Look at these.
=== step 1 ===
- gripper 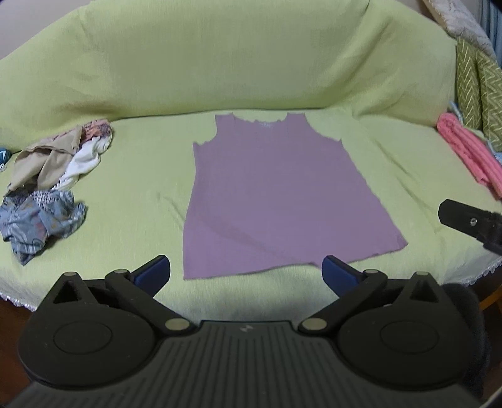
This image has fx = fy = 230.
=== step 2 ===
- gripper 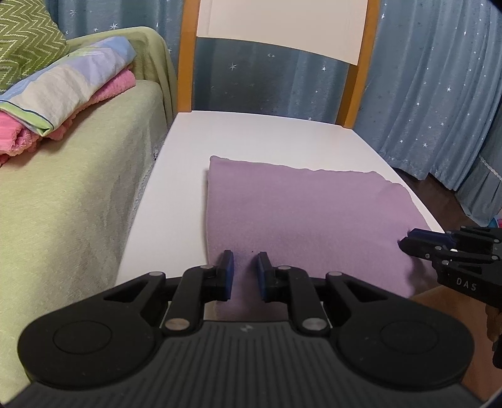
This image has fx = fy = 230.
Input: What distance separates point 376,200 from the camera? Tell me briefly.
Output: 0.245 m.
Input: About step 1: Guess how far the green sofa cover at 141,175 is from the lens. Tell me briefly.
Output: About 0.448 m.
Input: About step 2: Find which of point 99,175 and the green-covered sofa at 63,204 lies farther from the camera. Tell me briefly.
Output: Farther: point 99,175
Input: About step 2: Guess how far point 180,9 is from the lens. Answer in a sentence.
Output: Point 180,9 sits about 0.557 m away.
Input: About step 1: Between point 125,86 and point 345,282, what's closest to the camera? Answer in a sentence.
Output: Point 345,282 is nearer the lens.
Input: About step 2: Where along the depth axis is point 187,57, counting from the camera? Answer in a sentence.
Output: I'd estimate 0.331 m.
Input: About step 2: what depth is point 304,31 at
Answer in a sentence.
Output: The camera is 0.331 m from point 304,31.
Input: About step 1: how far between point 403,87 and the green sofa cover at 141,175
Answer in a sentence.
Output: That's roughly 0.847 m.
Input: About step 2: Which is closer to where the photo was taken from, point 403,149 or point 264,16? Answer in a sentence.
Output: Point 264,16 is in front.
